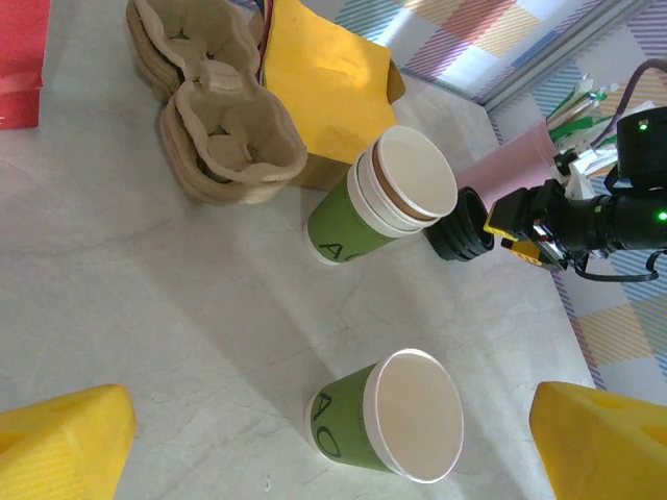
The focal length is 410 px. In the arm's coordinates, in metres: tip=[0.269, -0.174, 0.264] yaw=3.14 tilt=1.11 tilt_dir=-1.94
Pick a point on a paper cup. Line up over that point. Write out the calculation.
Paper cup: at (390, 417)
Where the gripper would land: (114, 462)
Offset right in the picture: about 0.185 m
Offset up in the picture: about 0.034 m
Picture right, in the arm's axes = (cos(yaw), sin(yaw)) = (cos(3.14), sin(3.14)) = (-1.000, 0.002)
Picture up, in the arm's axes = (-sin(yaw), cos(yaw)) = (-0.002, -1.000)
Move = offset right * picture right + offset up * picture up = 0.185 * (-1.000, 0.002) + 0.034 * (-0.002, -1.000) = (-0.185, -0.034) m
New position = tip + move = (0.269, -0.174) + (-0.185, -0.034) = (0.084, -0.208) m
Length of the move = sqrt((-0.185)^2 + (-0.034)^2) = 0.188 m
Lined up to begin with (within 0.02 m)? 0.188 >= 0.02, so no
